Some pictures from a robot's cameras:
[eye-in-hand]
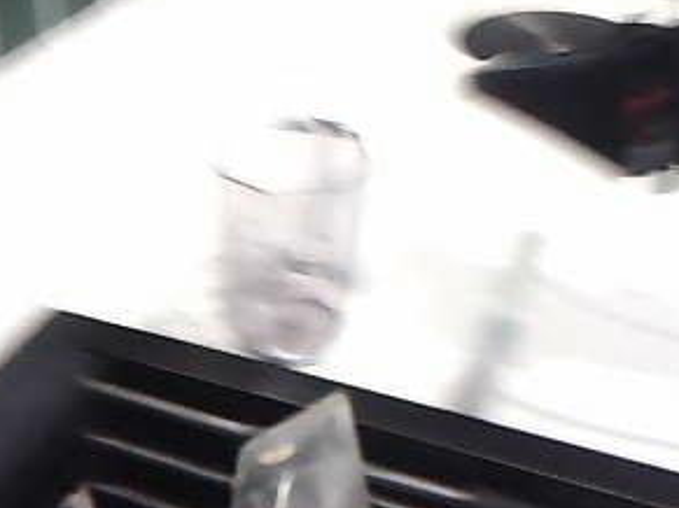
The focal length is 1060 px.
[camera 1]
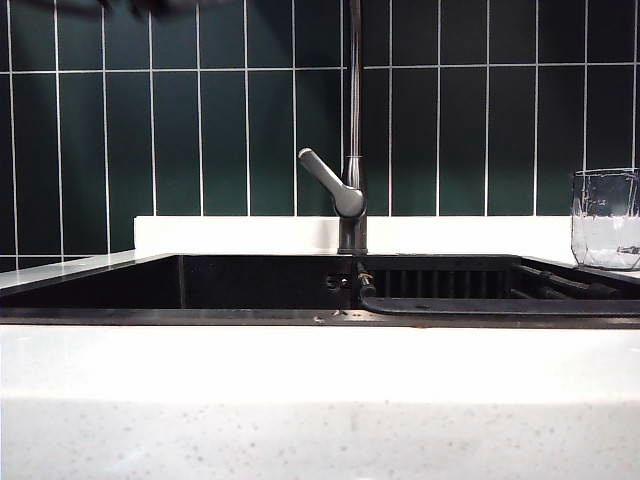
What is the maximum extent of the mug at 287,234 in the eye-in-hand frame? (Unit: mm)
Roughly 124 millimeters.
